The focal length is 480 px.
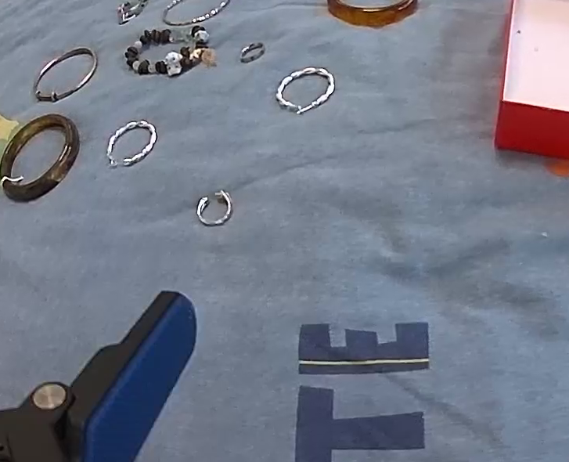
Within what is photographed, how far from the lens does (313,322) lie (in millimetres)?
229

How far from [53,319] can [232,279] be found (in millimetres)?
115

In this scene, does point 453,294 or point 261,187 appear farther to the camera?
point 261,187

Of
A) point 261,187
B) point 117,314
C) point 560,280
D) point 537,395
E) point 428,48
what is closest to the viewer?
point 537,395

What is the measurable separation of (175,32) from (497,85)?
26.9 cm

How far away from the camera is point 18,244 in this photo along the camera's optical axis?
29.7cm

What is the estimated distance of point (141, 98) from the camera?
1.156 feet

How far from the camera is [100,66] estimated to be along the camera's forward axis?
1.274 feet

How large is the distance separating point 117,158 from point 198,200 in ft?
0.269

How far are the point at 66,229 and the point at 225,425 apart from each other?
0.543 ft

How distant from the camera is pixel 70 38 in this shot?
1.401 feet

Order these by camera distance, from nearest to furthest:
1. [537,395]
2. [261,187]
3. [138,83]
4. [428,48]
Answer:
[537,395], [261,187], [428,48], [138,83]

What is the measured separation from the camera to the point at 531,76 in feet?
0.927

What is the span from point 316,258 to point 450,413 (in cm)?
10.2

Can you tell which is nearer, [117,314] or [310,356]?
[310,356]

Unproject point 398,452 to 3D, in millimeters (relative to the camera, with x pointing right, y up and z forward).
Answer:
(45, -98, 190)

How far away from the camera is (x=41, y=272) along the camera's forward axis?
0.917 ft

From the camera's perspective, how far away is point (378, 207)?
0.253m

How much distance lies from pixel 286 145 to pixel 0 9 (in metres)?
0.530

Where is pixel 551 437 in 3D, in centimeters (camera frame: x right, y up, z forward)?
(10.9, -9.6, 17.4)

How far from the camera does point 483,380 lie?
0.195 m

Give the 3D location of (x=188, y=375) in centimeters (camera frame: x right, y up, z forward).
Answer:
(-4.9, -7.1, 22.8)

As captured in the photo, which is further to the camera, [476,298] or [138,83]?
[138,83]
